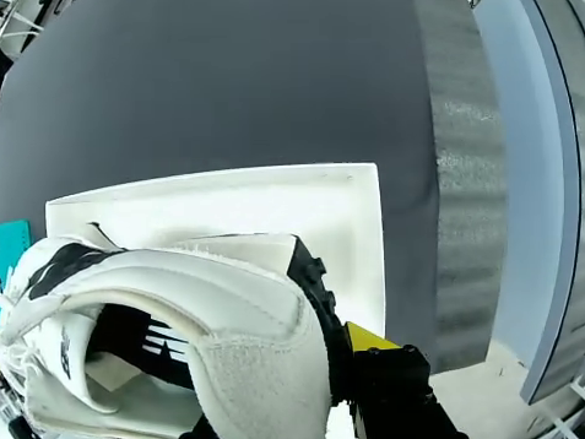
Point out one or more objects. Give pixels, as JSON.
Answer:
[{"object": "white box", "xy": [267, 200]}, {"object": "sneaker", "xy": [182, 342]}]

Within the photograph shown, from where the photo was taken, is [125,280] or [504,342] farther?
[504,342]

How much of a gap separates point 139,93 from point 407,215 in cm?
44.6

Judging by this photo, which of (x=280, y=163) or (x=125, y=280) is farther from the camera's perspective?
(x=280, y=163)

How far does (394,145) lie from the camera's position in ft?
0.977

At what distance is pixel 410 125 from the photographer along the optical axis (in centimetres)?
29.3

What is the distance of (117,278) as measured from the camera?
0.070 meters

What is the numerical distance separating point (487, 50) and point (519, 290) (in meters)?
0.407

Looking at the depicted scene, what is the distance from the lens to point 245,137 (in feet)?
1.043

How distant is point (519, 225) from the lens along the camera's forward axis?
285 mm

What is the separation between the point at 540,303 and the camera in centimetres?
29.0

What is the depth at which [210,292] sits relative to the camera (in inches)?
2.76

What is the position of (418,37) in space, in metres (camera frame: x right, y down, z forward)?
(0.174, -0.272, 0.277)

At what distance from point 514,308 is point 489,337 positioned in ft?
0.220

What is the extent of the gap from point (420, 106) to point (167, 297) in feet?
1.135

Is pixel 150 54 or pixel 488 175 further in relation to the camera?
pixel 150 54

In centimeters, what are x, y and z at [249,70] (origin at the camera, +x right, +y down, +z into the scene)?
(-6.4, -20.2, 31.0)

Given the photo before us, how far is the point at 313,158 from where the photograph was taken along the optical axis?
310mm
